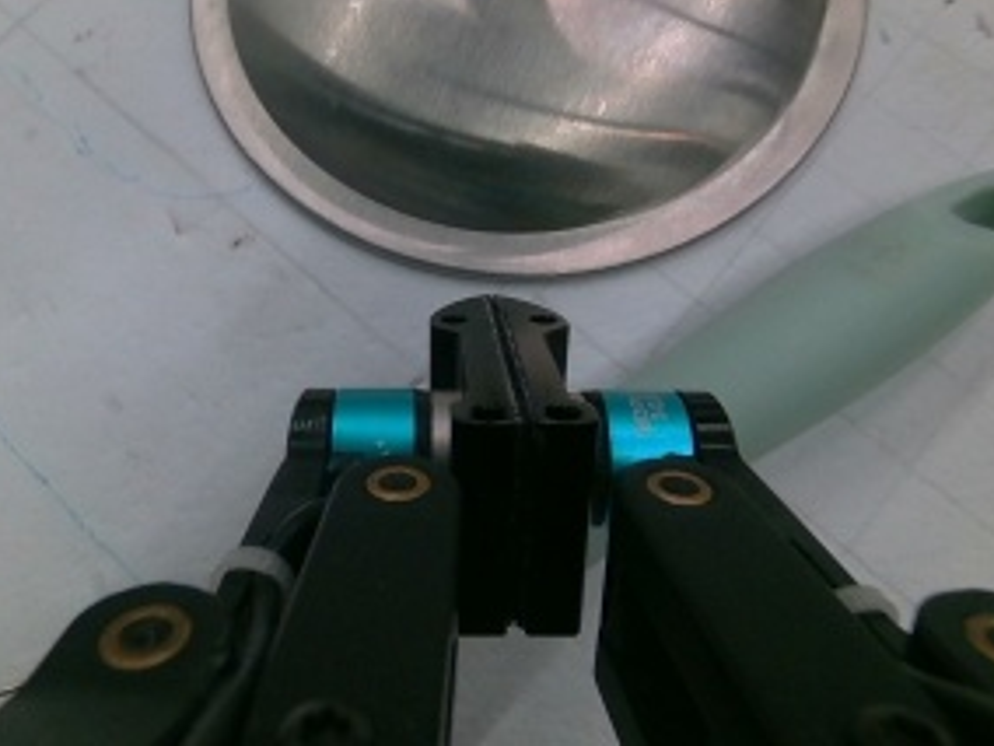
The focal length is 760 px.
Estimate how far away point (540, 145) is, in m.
0.153
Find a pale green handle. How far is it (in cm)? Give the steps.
Location: (855, 309)
Edge pixels: (819, 250), (899, 370)
Size in pixels = √((899 − 819)² + (370 − 250)²) = 144 px
Physical size ≈ 2.5 cm
Distance from the camera = focal length × physical size ÷ size in pixels = 760 × 2.5 ÷ 144 = 13.2 cm
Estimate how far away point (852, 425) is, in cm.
13.7
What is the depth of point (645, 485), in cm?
7.1
